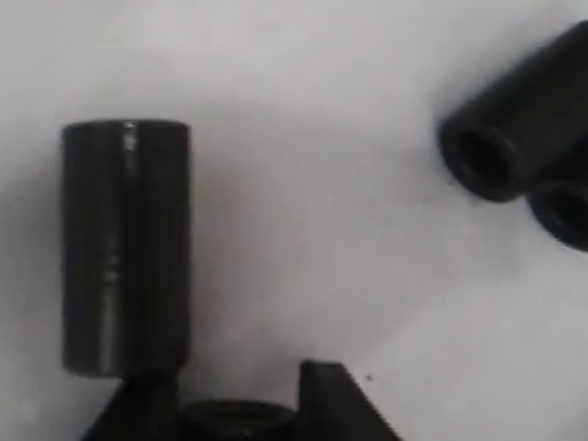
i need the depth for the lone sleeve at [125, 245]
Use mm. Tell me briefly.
Relative to the camera, the lone sleeve at [125, 245] sits at a depth of 104 mm.
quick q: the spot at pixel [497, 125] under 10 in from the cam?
yes
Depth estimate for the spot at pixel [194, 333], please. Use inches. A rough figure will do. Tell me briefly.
The range from the camera to the spot at pixel [194, 333] is 5 in.
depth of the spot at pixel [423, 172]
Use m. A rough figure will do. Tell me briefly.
The spot at pixel [423, 172] has a depth from the camera of 0.14 m.
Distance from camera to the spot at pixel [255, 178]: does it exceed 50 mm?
yes
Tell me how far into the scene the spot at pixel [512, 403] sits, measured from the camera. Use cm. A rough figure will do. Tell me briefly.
The distance between the lens and the spot at pixel [512, 403] is 15 cm.
